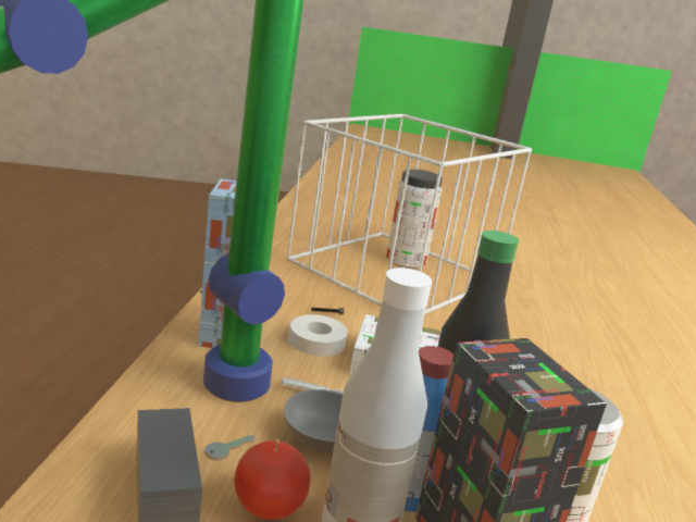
depth of the jar at [413, 219]
Report lengths in cm. Format: JSON Answer: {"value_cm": 106.3}
distance camera the bottle at [382, 411]
Report lengths in cm. Format: JSON Answer: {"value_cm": 45.7}
Camera distance of the box at [508, 437] (cm)? Format: JSON Answer: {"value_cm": 45.3}
